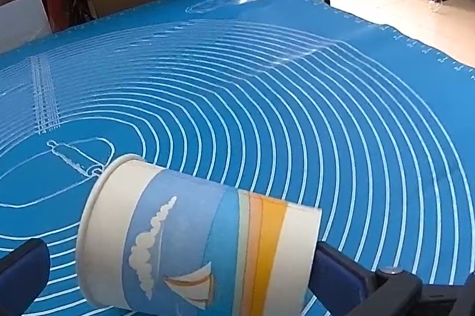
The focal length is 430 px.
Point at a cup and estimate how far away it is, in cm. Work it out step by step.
Location: (172, 244)
Opposite edges: (80, 223), (310, 269)
Size in the image = sqrt((310 - 80)**2 + (269 - 223)**2) = 235 px
Real size ~ 7.9 cm
Distance = focal length * real size / size in the image = 430 * 7.9 / 235 = 14.5 cm
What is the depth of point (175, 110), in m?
0.333
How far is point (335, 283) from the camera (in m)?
0.117
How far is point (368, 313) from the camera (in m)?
0.074
